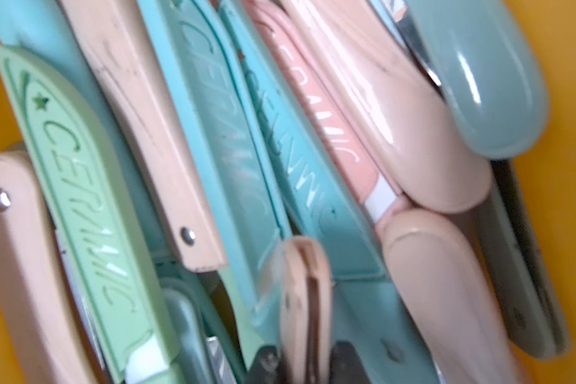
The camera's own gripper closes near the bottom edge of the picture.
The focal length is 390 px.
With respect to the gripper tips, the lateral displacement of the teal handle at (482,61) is 4.4 cm right.
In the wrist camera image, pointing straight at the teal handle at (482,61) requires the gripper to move up.
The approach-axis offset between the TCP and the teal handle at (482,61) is 2.9 cm.
